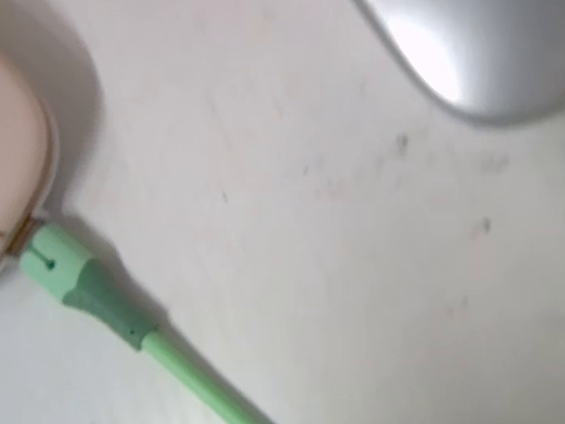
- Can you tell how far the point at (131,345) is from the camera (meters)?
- 0.111 meters
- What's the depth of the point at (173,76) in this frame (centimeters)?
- 11.8 centimeters
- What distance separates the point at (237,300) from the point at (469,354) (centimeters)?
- 4.4 centimeters
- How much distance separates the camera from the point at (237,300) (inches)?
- 4.2 inches
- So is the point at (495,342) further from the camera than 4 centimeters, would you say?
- Yes
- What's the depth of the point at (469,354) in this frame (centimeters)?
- 9.4 centimeters
